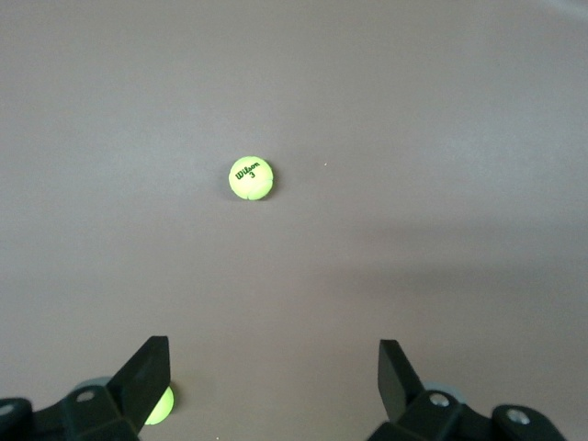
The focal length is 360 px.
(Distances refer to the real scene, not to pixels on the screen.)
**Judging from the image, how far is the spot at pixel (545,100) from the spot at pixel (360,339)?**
50cm

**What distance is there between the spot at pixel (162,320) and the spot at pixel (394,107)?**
54cm

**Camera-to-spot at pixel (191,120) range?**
59cm

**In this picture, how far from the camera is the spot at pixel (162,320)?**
62cm

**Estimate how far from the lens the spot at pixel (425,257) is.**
61cm

